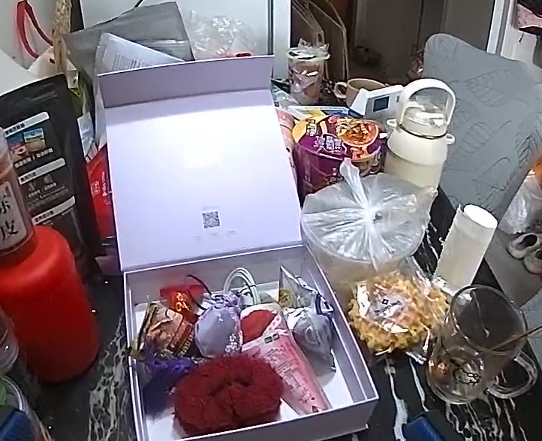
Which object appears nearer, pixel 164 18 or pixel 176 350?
pixel 176 350

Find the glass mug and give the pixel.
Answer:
[480, 345]

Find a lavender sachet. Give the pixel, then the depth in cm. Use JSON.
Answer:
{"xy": [218, 330], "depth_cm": 44.4}

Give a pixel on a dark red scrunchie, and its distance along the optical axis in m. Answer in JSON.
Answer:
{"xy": [229, 395], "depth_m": 0.400}

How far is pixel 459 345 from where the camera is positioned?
398mm

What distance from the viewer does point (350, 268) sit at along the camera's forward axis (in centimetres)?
50.9

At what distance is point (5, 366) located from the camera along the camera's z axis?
0.344m

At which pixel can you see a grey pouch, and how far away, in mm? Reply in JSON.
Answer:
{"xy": [313, 342], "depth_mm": 469}

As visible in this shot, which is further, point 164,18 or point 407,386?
point 164,18

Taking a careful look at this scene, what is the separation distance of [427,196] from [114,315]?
0.408 metres

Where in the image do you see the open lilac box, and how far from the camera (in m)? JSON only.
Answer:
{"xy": [255, 439], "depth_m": 0.377}

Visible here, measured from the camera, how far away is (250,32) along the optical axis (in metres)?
1.085

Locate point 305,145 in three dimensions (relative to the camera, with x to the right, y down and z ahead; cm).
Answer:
(5.1, -10.9, 66.5)

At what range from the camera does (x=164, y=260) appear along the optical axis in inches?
20.38

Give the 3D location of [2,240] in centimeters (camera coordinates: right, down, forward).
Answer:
(-23.3, 1.3, 35.4)

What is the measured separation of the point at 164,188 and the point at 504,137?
0.603 m

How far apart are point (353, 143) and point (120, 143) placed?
33.4 cm

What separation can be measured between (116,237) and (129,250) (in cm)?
4.7

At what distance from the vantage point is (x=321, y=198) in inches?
22.30

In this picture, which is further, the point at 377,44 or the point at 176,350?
the point at 377,44

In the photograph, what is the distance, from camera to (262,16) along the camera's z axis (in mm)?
1064

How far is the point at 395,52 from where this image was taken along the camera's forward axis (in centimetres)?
335.5
